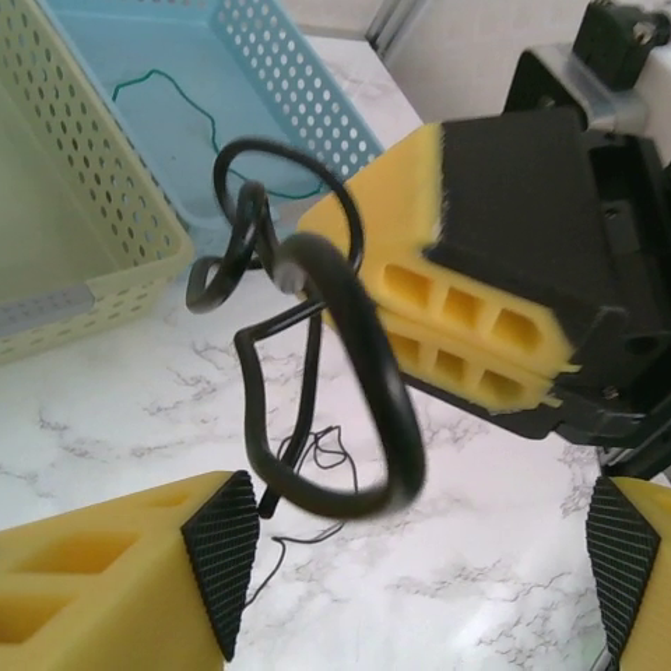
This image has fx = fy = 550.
Left or right: which way must the jaws travel to line up with the yellow-green perforated basket at pixel (80, 241)? Answer: left
How far forward, along the gripper's axis, is the yellow-green perforated basket at pixel (80, 241) from the tips of the jaws? Measure in centimetres. Answer: approx. 27.9 centimeters
